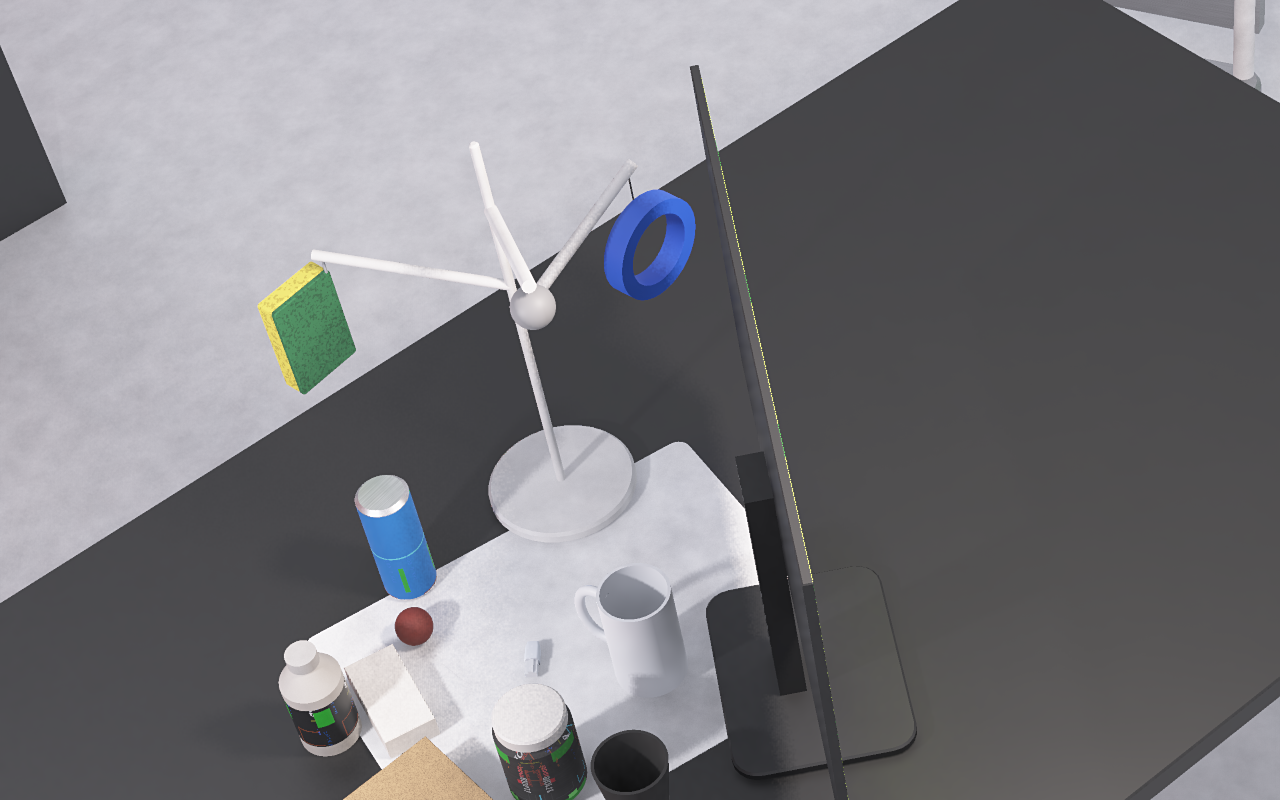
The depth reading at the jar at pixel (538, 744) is 2.22 m.
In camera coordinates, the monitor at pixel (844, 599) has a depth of 2.39 m.
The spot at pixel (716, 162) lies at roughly 2.12 m from the camera.
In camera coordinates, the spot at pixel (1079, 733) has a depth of 2.26 m.
